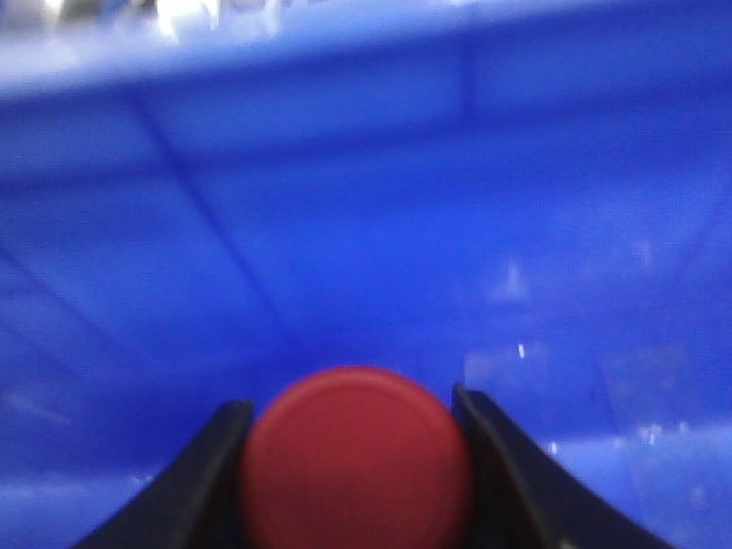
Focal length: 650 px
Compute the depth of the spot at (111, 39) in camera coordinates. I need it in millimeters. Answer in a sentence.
In this image, the depth of the spot at (111, 39) is roughly 142 mm.
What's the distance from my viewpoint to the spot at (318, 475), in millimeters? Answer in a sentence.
The camera sees the spot at (318, 475) at a depth of 101 mm.
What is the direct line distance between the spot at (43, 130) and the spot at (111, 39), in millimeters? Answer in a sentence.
As the crow flies, the spot at (43, 130) to the spot at (111, 39) is 27 mm.
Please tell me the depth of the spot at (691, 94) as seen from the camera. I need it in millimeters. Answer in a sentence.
The range from the camera to the spot at (691, 94) is 157 mm.
